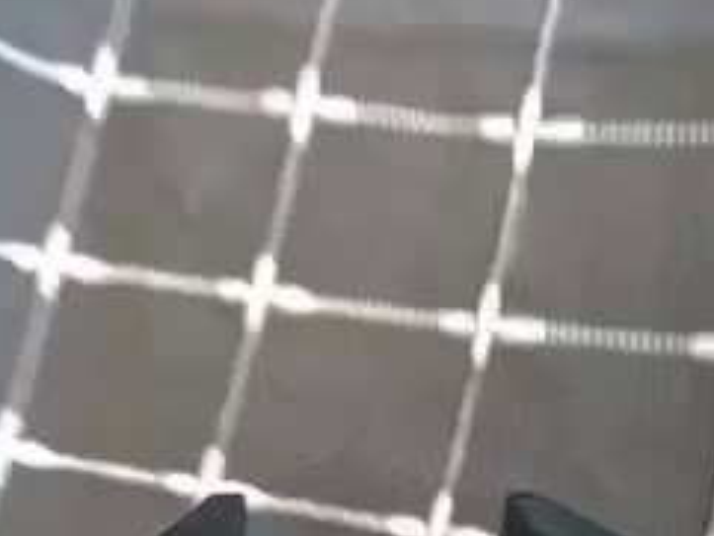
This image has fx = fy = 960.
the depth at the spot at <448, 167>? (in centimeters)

16.4 centimeters

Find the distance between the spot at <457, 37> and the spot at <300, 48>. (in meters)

0.027 meters

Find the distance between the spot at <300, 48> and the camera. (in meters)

0.171 meters

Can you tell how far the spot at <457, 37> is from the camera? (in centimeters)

16.9 centimeters

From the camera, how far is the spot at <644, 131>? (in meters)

0.163 meters

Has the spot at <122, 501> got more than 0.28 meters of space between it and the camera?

No

